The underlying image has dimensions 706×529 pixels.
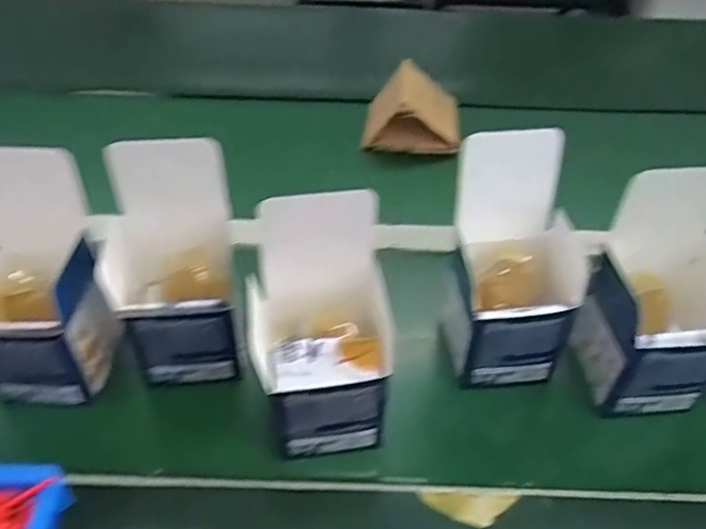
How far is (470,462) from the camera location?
1.806 feet

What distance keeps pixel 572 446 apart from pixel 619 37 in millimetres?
1306

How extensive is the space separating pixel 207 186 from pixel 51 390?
20.4cm

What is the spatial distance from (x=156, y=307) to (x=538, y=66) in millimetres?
1084

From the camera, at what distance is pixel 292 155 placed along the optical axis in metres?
0.92

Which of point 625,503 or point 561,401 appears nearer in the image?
point 625,503

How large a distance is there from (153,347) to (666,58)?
1.38m

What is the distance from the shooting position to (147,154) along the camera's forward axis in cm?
44.5

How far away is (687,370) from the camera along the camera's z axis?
0.44 metres

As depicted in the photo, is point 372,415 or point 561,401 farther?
point 561,401

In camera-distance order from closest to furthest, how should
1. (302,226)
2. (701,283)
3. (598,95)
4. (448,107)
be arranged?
1. (302,226)
2. (701,283)
3. (448,107)
4. (598,95)

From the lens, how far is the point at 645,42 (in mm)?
1430

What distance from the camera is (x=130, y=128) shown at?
0.89 m

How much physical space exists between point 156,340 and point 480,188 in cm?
27.9

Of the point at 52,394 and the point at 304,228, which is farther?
the point at 52,394

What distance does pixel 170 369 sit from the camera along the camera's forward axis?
0.48 m

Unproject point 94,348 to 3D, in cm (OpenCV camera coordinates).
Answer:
(-20.0, 6.5, 46.8)

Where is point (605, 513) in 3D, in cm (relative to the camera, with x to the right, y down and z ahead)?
(17.8, 17.6, 42.7)

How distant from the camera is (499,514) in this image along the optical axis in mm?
426

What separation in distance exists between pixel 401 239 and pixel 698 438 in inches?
12.44

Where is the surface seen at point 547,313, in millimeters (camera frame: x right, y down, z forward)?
(145, 36, 449)

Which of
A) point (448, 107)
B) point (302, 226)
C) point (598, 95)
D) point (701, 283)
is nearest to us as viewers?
point (302, 226)

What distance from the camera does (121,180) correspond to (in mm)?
452
